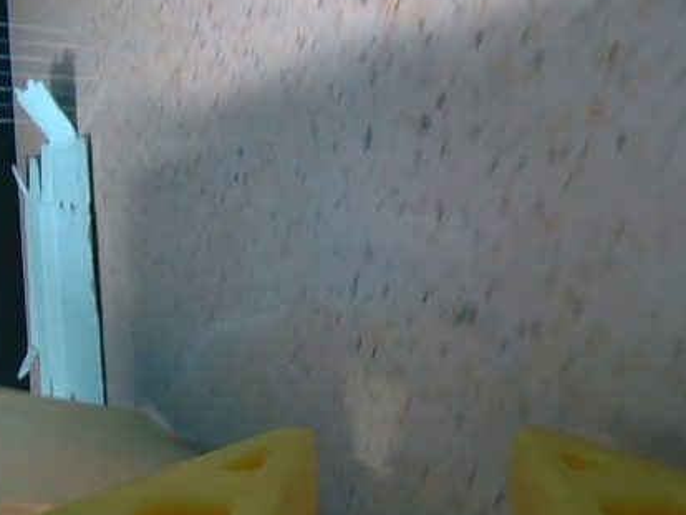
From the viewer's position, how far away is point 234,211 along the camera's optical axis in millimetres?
216

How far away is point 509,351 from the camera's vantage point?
0.114 m

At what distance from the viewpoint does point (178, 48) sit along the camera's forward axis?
0.815 ft

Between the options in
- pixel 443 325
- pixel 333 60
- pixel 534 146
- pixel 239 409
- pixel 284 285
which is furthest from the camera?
pixel 239 409

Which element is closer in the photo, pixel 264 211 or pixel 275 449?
pixel 275 449

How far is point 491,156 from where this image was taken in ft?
0.369

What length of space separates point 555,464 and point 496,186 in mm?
51

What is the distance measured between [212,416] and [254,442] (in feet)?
0.560

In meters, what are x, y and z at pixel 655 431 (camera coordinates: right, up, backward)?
(0.045, -0.025, -0.090)

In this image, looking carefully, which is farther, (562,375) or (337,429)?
(337,429)

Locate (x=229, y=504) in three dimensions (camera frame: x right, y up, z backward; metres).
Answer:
(-0.012, -0.027, -0.073)

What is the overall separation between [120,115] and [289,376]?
0.657ft

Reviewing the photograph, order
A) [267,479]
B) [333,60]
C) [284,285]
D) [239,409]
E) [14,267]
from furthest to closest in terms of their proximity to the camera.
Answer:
[14,267] > [239,409] > [284,285] > [333,60] > [267,479]

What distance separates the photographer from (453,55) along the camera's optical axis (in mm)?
118

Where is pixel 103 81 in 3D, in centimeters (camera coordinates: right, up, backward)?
(-12.9, 9.5, -35.7)

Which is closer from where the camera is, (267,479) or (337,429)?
(267,479)

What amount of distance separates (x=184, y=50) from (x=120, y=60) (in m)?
0.097

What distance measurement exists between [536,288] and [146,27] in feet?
0.769

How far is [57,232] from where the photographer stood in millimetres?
512

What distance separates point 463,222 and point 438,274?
13 millimetres

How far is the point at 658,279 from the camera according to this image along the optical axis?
87 millimetres

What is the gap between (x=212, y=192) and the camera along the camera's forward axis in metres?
0.230

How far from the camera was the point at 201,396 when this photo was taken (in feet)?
0.851
